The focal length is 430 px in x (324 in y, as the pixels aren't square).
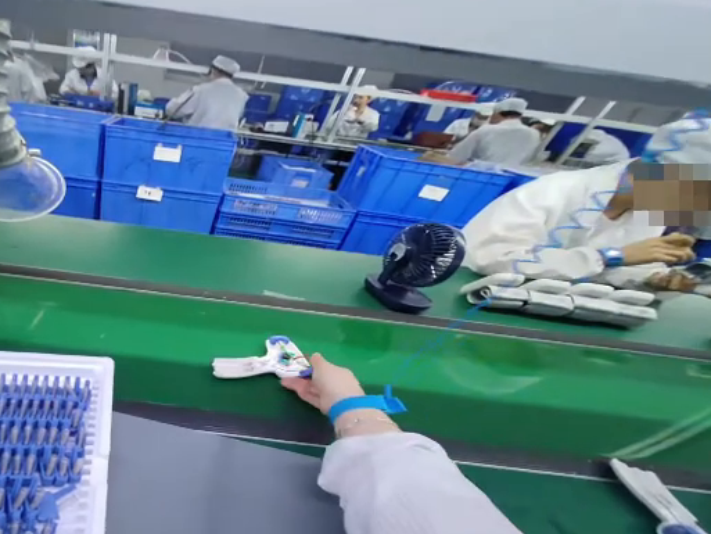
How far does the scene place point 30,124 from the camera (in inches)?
61.69

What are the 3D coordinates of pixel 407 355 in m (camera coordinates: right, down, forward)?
(0.158, 0.388, 1.581)

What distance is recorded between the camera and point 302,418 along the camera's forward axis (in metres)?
0.508

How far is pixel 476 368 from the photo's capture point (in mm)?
1565

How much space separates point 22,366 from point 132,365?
16.1 cm

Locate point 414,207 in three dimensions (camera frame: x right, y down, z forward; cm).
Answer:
(22.9, -35.4, 235.6)

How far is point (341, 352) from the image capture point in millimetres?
982

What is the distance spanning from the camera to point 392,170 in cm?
222.2

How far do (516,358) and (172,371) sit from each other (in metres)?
1.296

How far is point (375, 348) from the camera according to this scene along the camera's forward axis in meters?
1.073

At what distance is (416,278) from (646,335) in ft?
2.056

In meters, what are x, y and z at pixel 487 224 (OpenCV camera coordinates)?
(0.308, -0.137, 1.425)

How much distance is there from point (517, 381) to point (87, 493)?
1419 mm

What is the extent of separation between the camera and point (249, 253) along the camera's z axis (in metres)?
1.078

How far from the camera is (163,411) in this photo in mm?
431

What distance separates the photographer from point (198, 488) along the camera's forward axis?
35.9 cm
